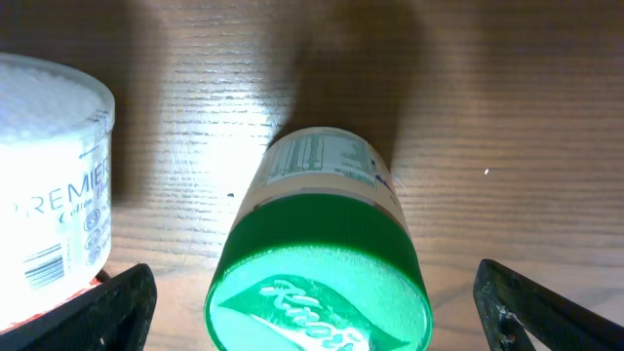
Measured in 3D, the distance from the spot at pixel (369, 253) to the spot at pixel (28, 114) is 0.12 meters.
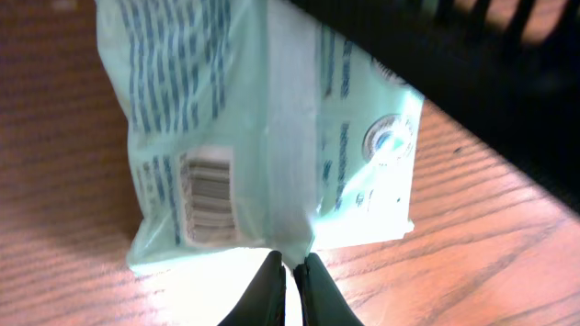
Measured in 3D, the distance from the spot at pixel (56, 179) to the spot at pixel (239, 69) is 0.06 meters.
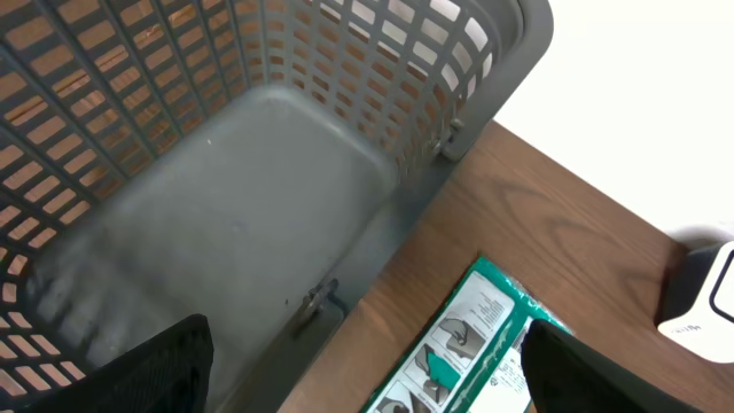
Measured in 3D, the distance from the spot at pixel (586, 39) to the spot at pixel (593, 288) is 0.30 meters.
